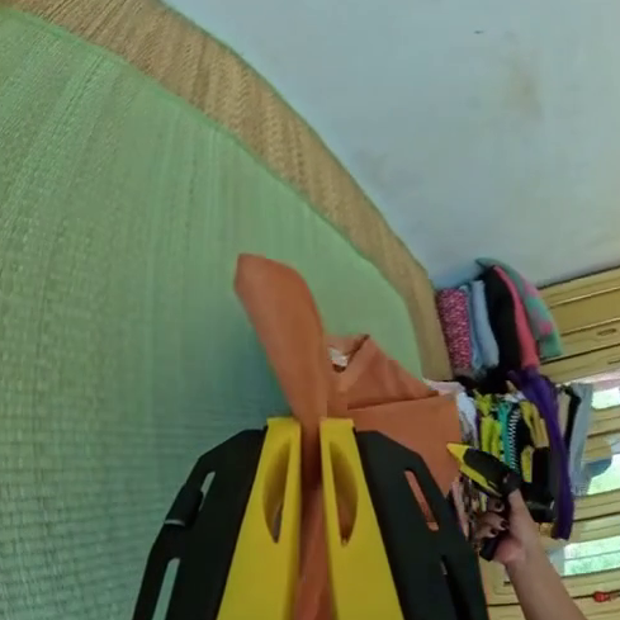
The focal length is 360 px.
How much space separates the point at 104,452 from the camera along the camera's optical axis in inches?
8.43

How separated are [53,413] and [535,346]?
66.02 inches

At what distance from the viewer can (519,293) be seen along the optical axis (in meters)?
1.473

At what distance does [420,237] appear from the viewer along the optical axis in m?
1.424

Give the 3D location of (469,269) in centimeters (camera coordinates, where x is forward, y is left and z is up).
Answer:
(166.8, -76.1, 23.1)

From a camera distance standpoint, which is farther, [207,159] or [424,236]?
[424,236]

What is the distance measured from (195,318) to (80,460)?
0.178 metres

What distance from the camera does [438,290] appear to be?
1.765 m

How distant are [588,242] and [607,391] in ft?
2.575

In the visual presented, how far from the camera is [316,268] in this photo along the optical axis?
2.020 ft

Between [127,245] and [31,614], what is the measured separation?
0.297 metres

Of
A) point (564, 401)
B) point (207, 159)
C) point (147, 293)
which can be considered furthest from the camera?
point (564, 401)

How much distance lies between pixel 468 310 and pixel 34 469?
167.2 cm

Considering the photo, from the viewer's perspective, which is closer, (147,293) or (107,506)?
(107,506)

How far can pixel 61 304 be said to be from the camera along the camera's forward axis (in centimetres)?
22.9

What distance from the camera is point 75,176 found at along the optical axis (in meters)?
0.275

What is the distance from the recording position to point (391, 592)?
0.054m

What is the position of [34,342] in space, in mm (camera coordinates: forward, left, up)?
(200, 184, -8)

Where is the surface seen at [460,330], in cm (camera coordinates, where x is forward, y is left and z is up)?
(154.0, -67.5, -6.2)

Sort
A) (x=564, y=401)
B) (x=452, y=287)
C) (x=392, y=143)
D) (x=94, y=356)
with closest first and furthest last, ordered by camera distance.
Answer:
(x=94, y=356), (x=392, y=143), (x=564, y=401), (x=452, y=287)

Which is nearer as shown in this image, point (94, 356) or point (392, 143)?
point (94, 356)

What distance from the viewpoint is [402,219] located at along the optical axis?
4.340 ft

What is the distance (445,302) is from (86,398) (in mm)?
1625
